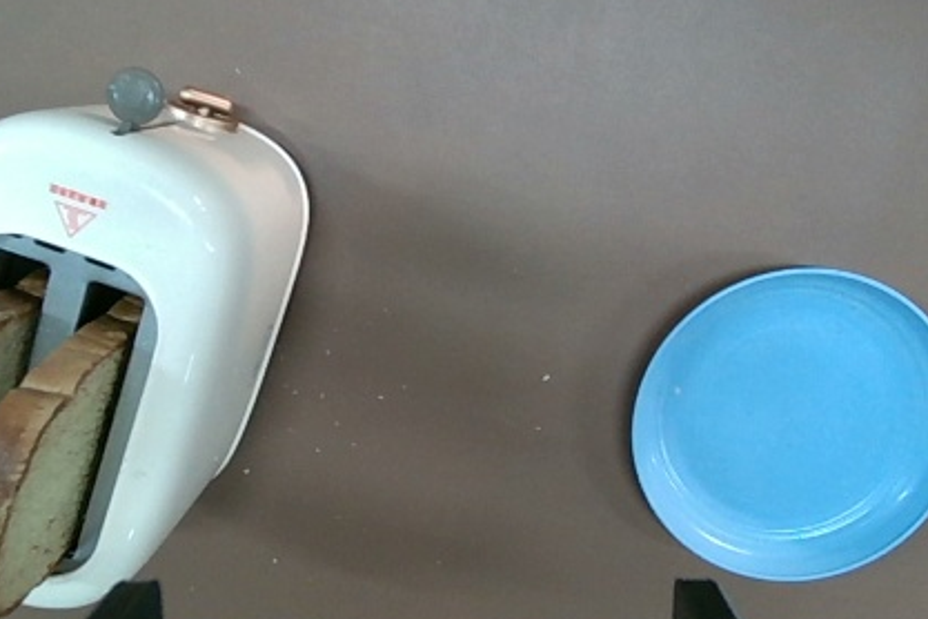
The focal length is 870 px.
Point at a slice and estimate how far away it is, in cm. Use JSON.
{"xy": [36, 450], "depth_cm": 30.7}
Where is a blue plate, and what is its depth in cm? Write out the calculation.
Position in the image: (797, 415)
Edge pixels: (798, 270), (798, 580)
Size in the image = 580 - 270 = 310 px
Physical size ≈ 19.8 cm
Distance from the camera = focal length × physical size / size in the image = 870 × 19.8 / 310 = 55.6 cm
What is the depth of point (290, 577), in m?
0.56
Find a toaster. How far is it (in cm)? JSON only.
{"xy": [174, 205], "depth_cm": 35.3}
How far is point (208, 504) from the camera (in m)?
0.55
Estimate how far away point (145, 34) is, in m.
0.49
